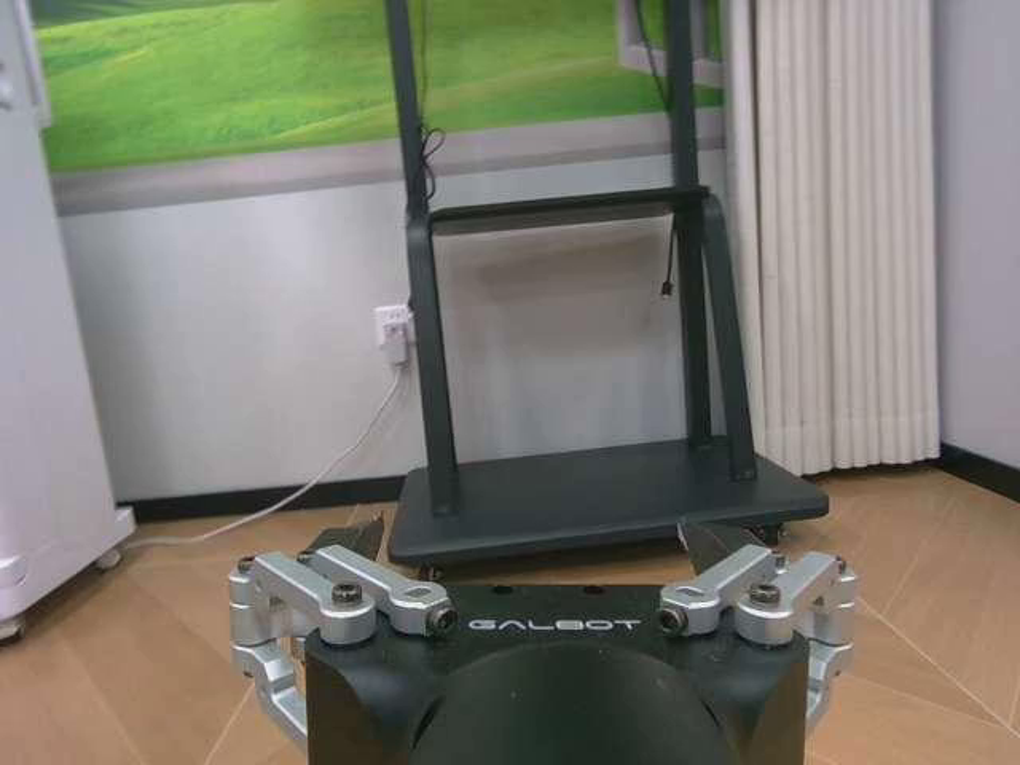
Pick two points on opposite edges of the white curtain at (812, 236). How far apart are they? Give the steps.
Real size ≈ 37.3 cm
Edges: (739, 238), (935, 234)
Apparent size = √((935 - 739)² + (238 - 234)²) = 196 px
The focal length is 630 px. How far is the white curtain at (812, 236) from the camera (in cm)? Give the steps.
Distance from the camera = focal length · real size / apparent size = 630 · 37.3 / 196 = 119.9 cm
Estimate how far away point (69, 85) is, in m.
1.254
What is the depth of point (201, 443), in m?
1.388
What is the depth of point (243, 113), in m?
1.272
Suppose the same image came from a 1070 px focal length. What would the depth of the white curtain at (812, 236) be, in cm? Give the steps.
Distance from the camera = focal length · real size / apparent size = 1070 · 37.3 / 196 = 203.6 cm
